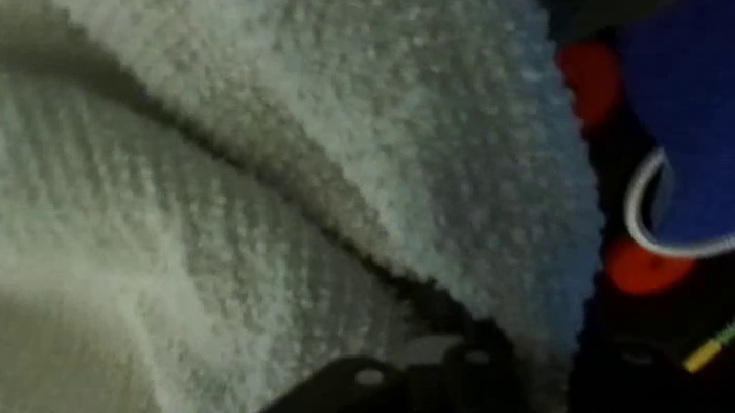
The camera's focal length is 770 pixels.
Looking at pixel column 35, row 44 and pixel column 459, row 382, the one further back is pixel column 35, row 44.
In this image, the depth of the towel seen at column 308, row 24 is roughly 0.136 m.
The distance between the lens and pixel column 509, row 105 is 0.137 m.
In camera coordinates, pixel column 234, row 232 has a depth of 0.154 m.
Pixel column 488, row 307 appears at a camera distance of 0.143 m.
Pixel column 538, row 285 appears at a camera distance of 0.144 m.
